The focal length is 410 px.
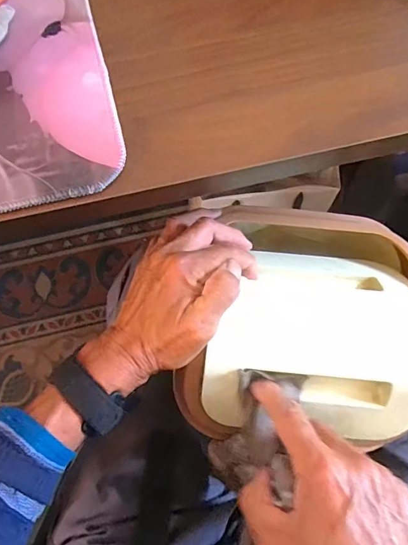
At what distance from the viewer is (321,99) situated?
298 mm

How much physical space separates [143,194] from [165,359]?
0.407 feet

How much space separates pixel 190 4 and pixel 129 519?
46.1cm

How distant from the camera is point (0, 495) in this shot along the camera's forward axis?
0.262 metres

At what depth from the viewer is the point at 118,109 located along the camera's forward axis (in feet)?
0.943

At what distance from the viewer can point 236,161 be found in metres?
0.278

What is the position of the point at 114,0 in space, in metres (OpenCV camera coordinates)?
(-0.075, -0.229, 0.325)

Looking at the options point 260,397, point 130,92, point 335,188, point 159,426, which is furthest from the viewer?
point 335,188

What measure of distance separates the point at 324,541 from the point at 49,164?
28.3 cm

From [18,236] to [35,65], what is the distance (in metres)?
0.857

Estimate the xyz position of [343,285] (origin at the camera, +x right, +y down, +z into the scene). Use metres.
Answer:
(0.123, 0.010, 0.375)

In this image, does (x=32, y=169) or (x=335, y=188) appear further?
(x=335, y=188)

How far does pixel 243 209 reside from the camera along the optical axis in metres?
0.427

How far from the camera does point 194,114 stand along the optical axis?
29.1cm

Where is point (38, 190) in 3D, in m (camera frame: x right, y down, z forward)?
(-0.109, -0.054, 0.261)

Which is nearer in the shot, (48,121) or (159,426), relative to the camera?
(48,121)

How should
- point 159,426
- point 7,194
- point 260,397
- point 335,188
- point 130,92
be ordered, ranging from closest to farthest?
point 7,194 → point 130,92 → point 260,397 → point 159,426 → point 335,188

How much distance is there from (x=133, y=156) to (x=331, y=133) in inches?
5.53

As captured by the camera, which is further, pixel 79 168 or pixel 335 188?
pixel 335 188

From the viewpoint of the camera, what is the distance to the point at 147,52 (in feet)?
1.013

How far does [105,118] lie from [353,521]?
0.295m

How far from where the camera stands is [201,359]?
331 mm

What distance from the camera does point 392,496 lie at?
0.268 meters
